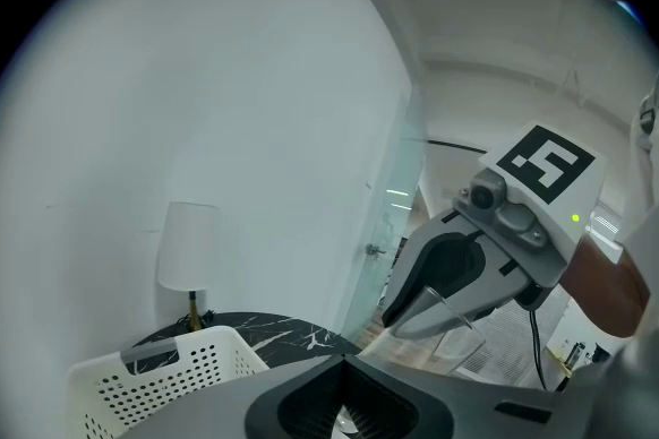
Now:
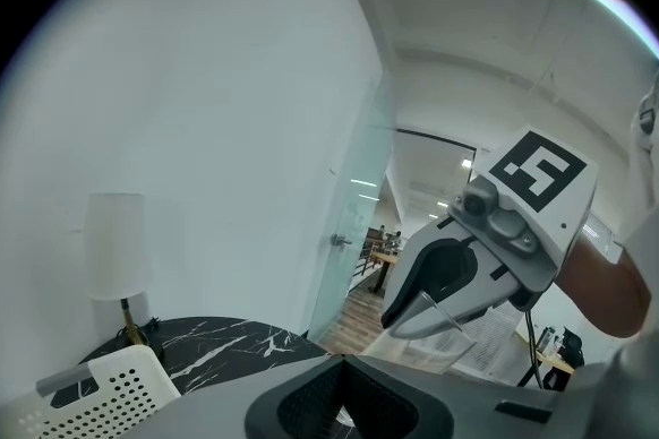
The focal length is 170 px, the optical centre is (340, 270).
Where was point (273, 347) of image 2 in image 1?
[315, 342]
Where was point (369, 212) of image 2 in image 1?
[402, 221]
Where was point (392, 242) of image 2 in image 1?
hidden
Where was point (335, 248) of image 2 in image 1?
[370, 257]
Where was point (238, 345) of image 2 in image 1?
[285, 338]
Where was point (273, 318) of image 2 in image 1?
[313, 317]
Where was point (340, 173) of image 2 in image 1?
[375, 187]
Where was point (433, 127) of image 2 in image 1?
[463, 137]
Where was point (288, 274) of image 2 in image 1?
[326, 279]
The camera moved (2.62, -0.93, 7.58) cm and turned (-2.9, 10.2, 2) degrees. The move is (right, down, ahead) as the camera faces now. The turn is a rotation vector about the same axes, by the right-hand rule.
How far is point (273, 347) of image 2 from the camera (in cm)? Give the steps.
Same point in image 1: (315, 342)
Lens distortion: too large to triangulate
Estimated depth ≈ 47.5 cm
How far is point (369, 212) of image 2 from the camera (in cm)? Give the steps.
Same point in image 1: (402, 221)
Lens distortion: small
With the camera's turn undone = (402, 221) rotated by (2.9, -10.2, -2) degrees = (368, 212)
Shift in x = 368 − 369 = -1 px, too small to triangulate
Estimated depth ≈ 157.0 cm
